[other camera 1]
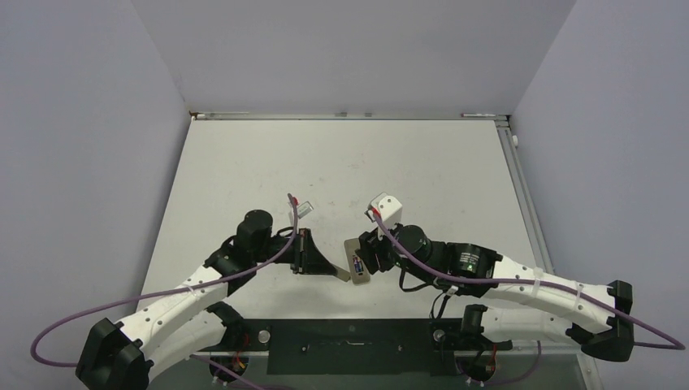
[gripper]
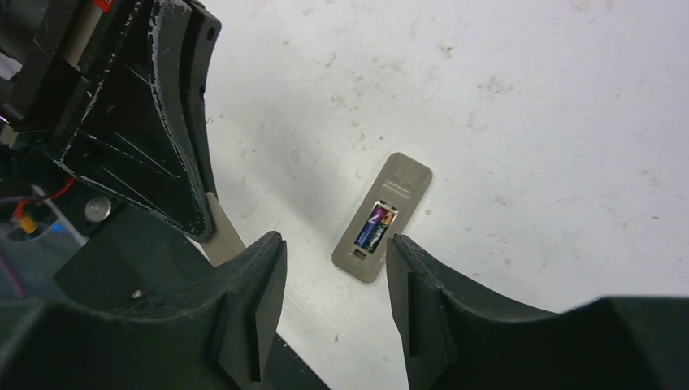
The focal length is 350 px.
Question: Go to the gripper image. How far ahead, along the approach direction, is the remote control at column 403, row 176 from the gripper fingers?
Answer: 159 millimetres

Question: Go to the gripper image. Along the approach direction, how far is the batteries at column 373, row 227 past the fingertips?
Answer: 116 millimetres

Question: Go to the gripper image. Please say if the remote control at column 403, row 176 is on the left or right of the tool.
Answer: Right

